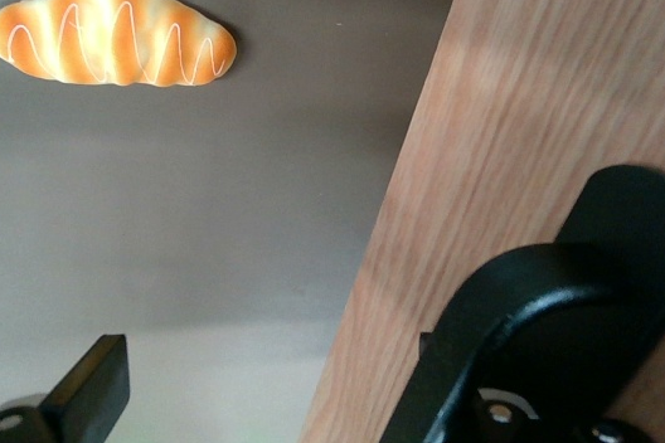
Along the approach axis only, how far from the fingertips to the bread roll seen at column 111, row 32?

124 millimeters.

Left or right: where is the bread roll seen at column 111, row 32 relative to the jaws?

Left.

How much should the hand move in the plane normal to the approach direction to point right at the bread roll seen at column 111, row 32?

94 millimeters left and 104 millimeters up.

